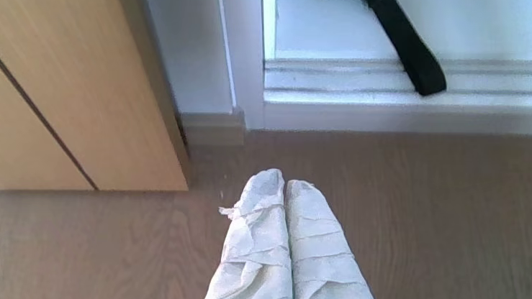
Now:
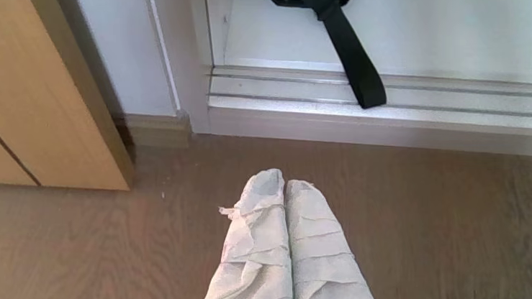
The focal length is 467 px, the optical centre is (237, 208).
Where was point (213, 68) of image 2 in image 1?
[265, 62]
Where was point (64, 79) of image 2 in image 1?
[142, 81]
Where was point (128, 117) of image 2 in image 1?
[183, 116]
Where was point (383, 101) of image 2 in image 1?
[442, 88]
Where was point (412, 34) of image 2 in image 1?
[465, 17]
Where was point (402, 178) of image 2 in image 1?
[463, 165]
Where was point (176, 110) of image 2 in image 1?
[231, 107]
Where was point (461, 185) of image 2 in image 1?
[524, 169]
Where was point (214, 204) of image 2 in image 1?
hidden
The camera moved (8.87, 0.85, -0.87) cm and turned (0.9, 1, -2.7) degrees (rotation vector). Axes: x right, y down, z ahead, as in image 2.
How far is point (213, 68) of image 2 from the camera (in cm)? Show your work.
In image 1: (265, 62)
Lens distortion: small
With the camera's turn undone = (265, 62) rotated by (-0.9, -1, 2.7) degrees = (263, 71)
Disparity in x = 263 - 213 = 50 px
Pixels from centre = 263 - 237 = 26 px
Depth = (focal length × move right - pixels from centre × move ahead) / disparity = (467 × 8.87 - 26 × (-0.87)) / 50 = (4142.29 - (-22.62)) / 50 = 4164.91 / 50 = 83.3 cm
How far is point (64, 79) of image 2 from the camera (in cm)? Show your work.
In image 1: (142, 81)
Lens distortion: small
With the camera's turn undone = (142, 81) rotated by (-0.9, -1, 2.7) degrees = (140, 84)
Disparity in x = 140 - 64 = 76 px
Pixels from centre = 140 - 237 = -97 px
Depth = (focal length × move right - pixels from centre × move ahead) / disparity = (467 × 8.87 - (-97) × (-0.87)) / 76 = (4142.29 - 84.39) / 76 = 4057.9 / 76 = 53.4 cm
